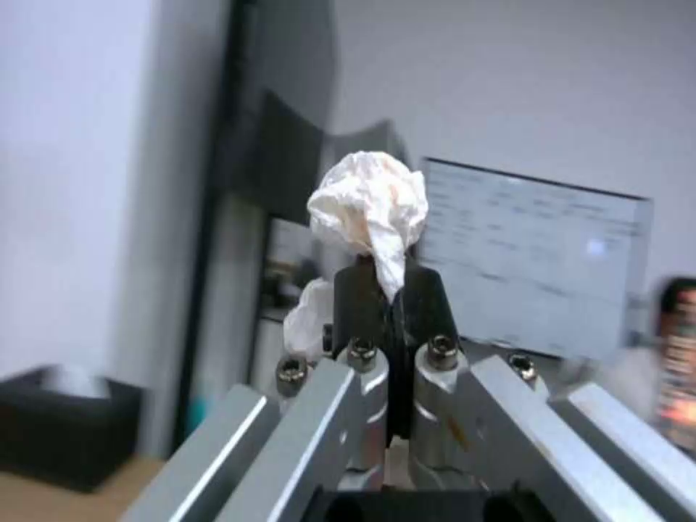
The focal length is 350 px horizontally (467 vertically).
z offset the spot at pixel x=469, y=209 from the spot at pixel x=92, y=134 (feet): 6.6
z offset the spot at pixel x=545, y=299 from the spot at pixel x=131, y=490 (feet): 7.0
z offset the spot at pixel x=627, y=156 from the spot at pixel x=147, y=374 (feet): 6.2
depth of the spot at pixel x=537, y=329 (feet): 8.9
